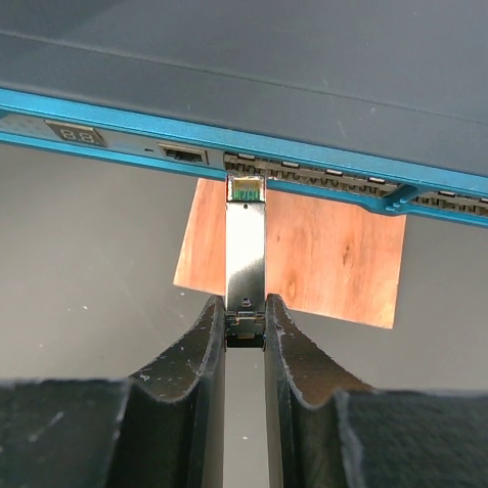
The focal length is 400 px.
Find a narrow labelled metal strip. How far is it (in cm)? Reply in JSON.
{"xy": [246, 189], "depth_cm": 14.0}
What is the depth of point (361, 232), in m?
0.415
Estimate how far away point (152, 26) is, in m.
0.112
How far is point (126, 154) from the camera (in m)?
0.145
